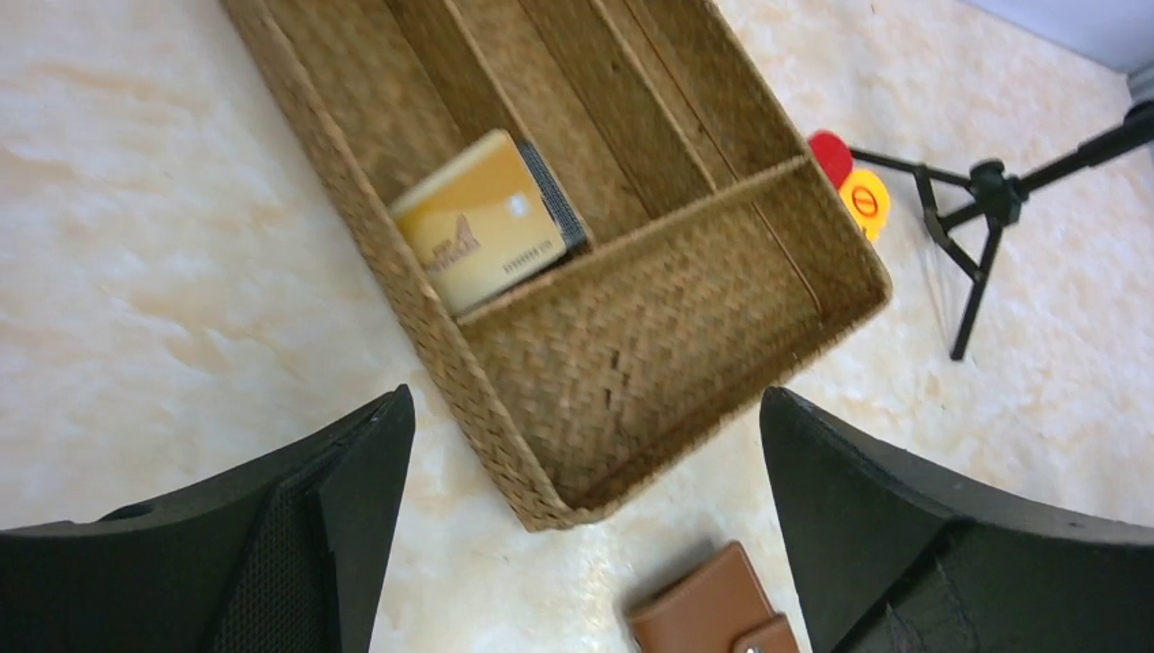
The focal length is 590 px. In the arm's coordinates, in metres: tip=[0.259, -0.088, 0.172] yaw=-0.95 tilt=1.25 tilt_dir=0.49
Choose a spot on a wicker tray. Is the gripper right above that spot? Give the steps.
Wicker tray: pixel (640, 369)
Spot straight below the gripper: (465, 469)
Error right in the image ~ 0.095 m
Error up in the image ~ 0.060 m
Image right, in the arm's axes = (cos(yaw), sin(yaw)) = (cos(-0.95), sin(-0.95)) = (0.582, -0.813)
Image up, in the arm's axes = (-sin(yaw), cos(yaw)) = (0.813, 0.582)
Move = error right * image right + error up * image up = 0.095 * (0.582, -0.813) + 0.060 * (0.813, 0.582) = (0.104, -0.042) m
Goal = tip + move = (0.259, -0.088) + (0.104, -0.042) = (0.363, -0.130) m
Distance to move = sqrt(0.104**2 + (-0.042)**2) = 0.112 m
Lined up (within 0.02 m)? 0.112 >= 0.02, so no
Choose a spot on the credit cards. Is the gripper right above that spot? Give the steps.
Credit cards: pixel (478, 238)
Spot straight below the gripper: (465, 469)
Error right in the image ~ -0.014 m, after correcting for the viewing angle (in raw pixels, the point is right of the landing spot)
Error up in the image ~ 0.091 m
Image right, in the arm's axes = (cos(yaw), sin(yaw)) = (cos(-0.95), sin(-0.95)) = (0.582, -0.813)
Image up, in the arm's axes = (-sin(yaw), cos(yaw)) = (0.813, 0.582)
Move = error right * image right + error up * image up = -0.014 * (0.582, -0.813) + 0.091 * (0.813, 0.582) = (0.066, 0.064) m
Goal = tip + move = (0.259, -0.088) + (0.066, 0.064) = (0.325, -0.024) m
Distance to move = sqrt(0.066**2 + 0.064**2) = 0.092 m
Lined up (within 0.02 m)? 0.092 >= 0.02, so no
